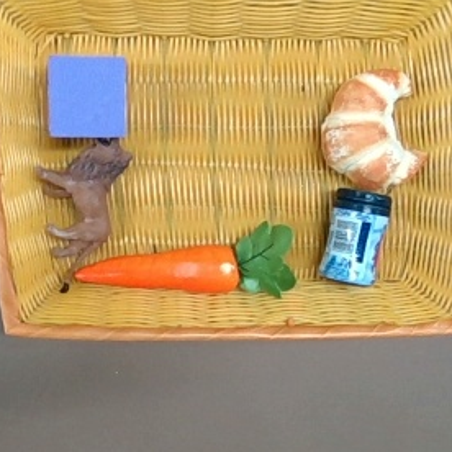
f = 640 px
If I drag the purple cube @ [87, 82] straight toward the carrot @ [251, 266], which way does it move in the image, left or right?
right
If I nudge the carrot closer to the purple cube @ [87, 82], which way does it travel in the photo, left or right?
left
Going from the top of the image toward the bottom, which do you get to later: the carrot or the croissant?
the carrot
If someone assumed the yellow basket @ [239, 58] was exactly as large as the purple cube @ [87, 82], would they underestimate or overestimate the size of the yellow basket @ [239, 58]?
underestimate
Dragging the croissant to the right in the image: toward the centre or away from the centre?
away from the centre
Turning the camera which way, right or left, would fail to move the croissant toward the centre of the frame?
left
